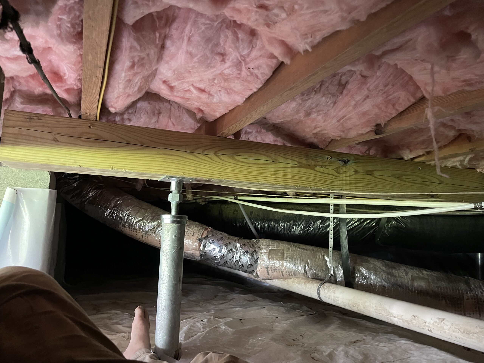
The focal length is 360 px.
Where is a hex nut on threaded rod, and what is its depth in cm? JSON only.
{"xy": [175, 194], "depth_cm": 104.7}
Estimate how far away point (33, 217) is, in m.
1.203
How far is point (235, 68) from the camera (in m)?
0.801
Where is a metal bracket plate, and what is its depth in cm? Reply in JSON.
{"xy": [171, 177], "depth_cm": 96.8}
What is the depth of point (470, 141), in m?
1.017
